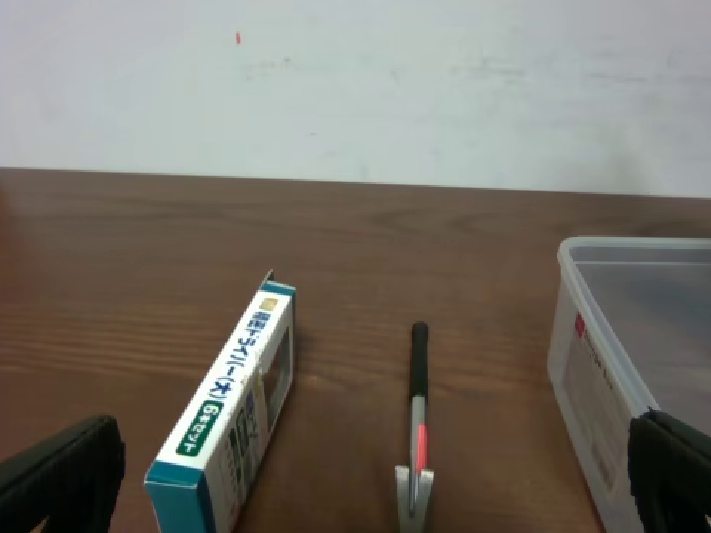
Range to pixel x=448, y=119?
(1) 35.8 centimeters
(2) 55.0 centimeters
(3) 129.8 centimeters
(4) 84.5 centimeters
Answer:
(2) 55.0 centimeters
In this picture, how far from the camera is pixel x=249, y=381?
(1) 23.6 centimeters
(2) 14.5 centimeters
Answer:
(1) 23.6 centimeters
What distance is pixel x=541, y=222 from the camera at?
(1) 16.6 centimeters
(2) 35.7 centimeters
(3) 24.3 centimeters
(4) 52.4 centimeters
Answer:
(4) 52.4 centimeters
How far is pixel x=331, y=94 from me, looking through this camera?
(1) 38.2 centimeters
(2) 55.3 centimeters
(3) 26.4 centimeters
Answer:
(2) 55.3 centimeters
camera distance: pixel x=252, y=175 less than pixel x=264, y=49?
(1) No
(2) Yes
Answer:
(1) No
Find out if pixel x=138, y=202 is farther than 100 centimeters from the camera
(1) Yes
(2) No
Answer:
(2) No
how far is it pixel x=138, y=202 to pixel x=448, y=119
(1) 37.4 centimeters
(2) 105.1 centimeters
(3) 62.7 centimeters
(4) 176.3 centimeters
Answer:
(1) 37.4 centimeters
